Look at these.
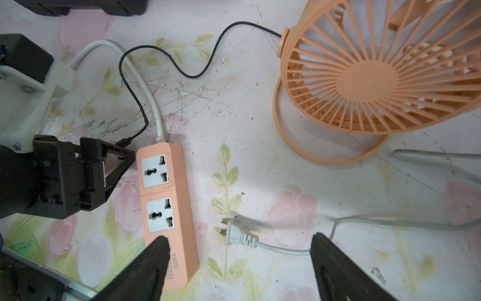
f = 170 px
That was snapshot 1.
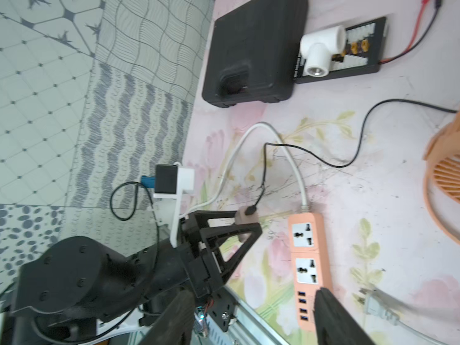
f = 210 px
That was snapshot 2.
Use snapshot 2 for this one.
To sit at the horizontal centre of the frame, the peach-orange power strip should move left.
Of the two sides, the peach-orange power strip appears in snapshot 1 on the left.
